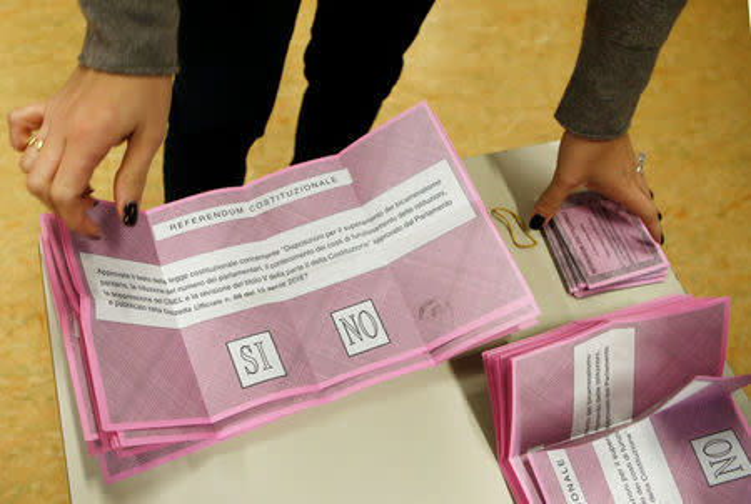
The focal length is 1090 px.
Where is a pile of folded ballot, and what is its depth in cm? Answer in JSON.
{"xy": [276, 294], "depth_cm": 81.3}
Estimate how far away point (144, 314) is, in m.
0.771
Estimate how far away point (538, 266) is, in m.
0.898
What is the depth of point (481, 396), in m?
0.831
